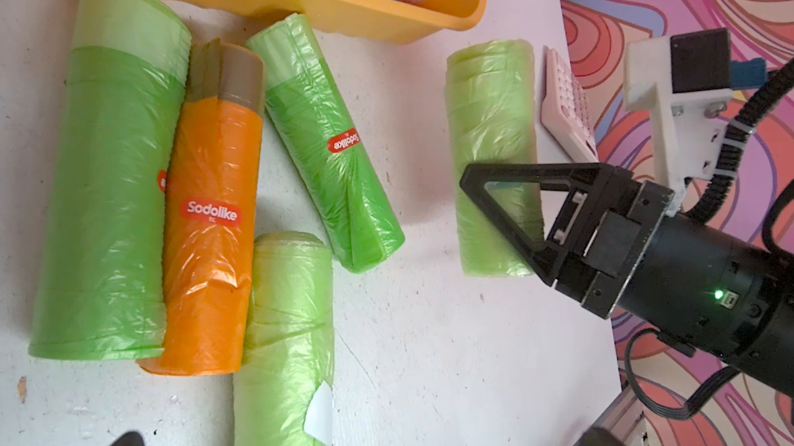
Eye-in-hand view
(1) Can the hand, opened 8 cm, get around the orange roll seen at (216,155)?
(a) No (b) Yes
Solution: b
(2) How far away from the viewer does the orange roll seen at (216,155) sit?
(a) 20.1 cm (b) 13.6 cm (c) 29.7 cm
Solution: a
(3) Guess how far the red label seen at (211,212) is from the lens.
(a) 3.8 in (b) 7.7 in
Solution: b
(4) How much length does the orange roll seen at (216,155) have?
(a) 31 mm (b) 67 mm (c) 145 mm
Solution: c
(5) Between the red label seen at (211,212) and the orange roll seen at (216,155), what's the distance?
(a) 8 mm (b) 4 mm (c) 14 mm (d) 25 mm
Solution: d
